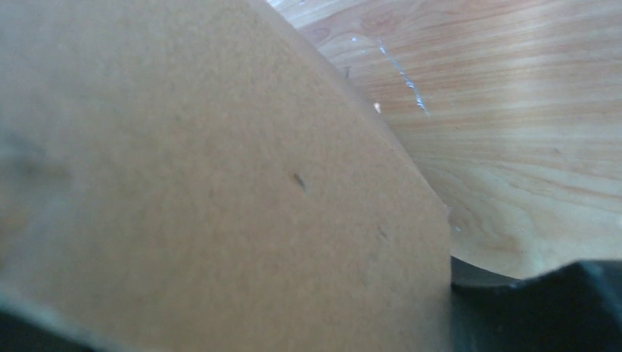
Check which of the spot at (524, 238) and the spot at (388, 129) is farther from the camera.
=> spot at (388, 129)
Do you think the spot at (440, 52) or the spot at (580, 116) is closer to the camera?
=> spot at (580, 116)
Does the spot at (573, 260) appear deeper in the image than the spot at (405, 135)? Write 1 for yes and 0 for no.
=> 0
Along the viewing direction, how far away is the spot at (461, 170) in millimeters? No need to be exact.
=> 126
